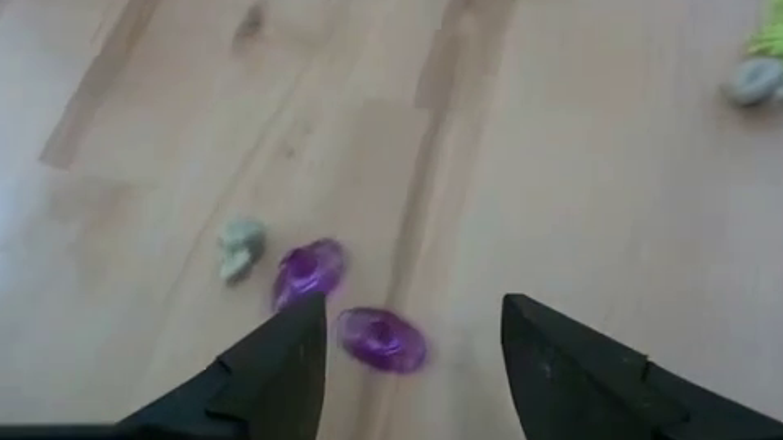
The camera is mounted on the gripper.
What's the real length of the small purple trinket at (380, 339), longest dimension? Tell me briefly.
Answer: close to 0.025 m
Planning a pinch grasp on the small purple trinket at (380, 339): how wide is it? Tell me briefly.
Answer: Somewhere near 0.014 m.
